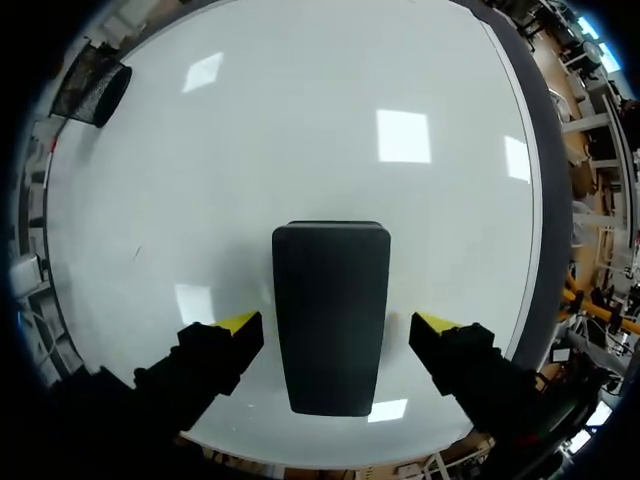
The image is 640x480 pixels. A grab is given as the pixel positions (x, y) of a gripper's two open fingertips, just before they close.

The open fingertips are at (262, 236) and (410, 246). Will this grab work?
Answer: No

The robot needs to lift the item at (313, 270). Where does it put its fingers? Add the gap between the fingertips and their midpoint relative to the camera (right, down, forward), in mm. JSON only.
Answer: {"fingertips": [[272, 316], [390, 316]], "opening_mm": 68, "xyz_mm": [-1, 44, 113]}

